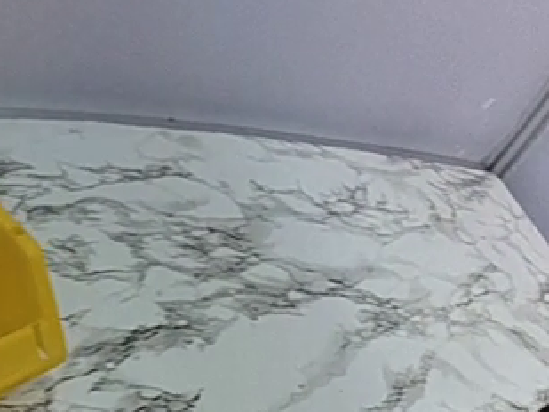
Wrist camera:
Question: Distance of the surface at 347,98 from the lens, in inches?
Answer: About 27.2 in from the camera.

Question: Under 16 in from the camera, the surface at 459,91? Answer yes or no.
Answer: no

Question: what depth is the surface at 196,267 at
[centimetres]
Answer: The depth is 44.5 cm.

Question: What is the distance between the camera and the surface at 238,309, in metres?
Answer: It's roughly 0.434 m from the lens.

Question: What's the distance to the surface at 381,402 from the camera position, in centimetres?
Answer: About 43.0 cm.

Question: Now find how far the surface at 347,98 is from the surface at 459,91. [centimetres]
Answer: It comes to 17.5 cm.

